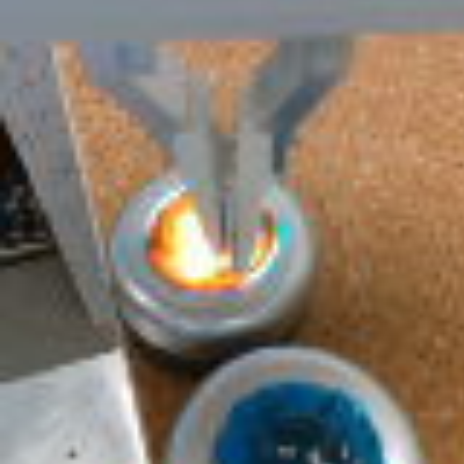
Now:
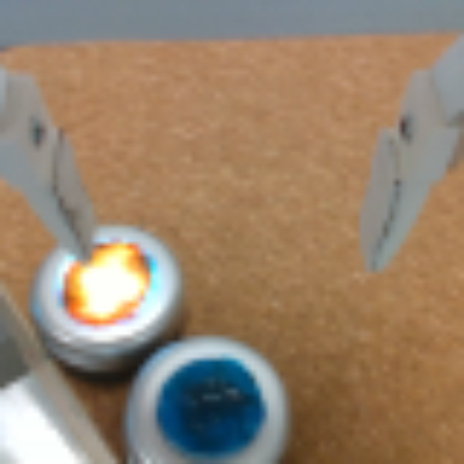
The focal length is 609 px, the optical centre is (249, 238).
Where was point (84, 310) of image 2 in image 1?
[169, 263]
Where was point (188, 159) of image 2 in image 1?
[366, 119]
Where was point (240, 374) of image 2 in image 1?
[360, 427]
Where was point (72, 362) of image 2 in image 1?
[139, 330]
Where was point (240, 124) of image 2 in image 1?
[448, 92]
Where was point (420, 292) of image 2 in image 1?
out of view
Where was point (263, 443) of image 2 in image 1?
out of view
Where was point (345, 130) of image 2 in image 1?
out of view
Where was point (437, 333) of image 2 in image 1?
out of view
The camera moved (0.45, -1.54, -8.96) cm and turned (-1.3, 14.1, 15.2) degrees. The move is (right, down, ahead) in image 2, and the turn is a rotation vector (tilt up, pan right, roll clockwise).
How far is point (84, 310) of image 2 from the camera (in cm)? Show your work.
In image 1: (169, 263)
Lens distortion: small
With the camera's turn undone = (169, 263) rotated by (1.3, -14.1, -15.2) degrees = (19, 292)
Parallax in x = 19 - 84 = -65 px
Pixels from centre = 19 - 249 = -230 px
Depth = (focal length · move right - pixels from centre · move ahead) / parallax = (609 · 0.45 - (-230) · (-8.96)) / (-65) = (274.05 - 2060.8) / (-65) = -1786.75 / (-65) = 27.5 cm
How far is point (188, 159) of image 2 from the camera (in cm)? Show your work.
In image 1: (366, 119)
Lens distortion: small
With the camera's turn undone = (366, 119) rotated by (1.3, -14.1, -15.2) degrees = (180, 99)
Parallax in y = 99 - 159 = -60 px
Pixels from centre = 99 - 238 = -139 px
Depth = (focal length · move down - pixels from centre · move ahead) / parallax = (609 · (-1.54) - (-139) · (-8.96)) / (-60) = (-937.86 - 1245.44) / (-60) = -2183.3 / (-60) = 36.4 cm
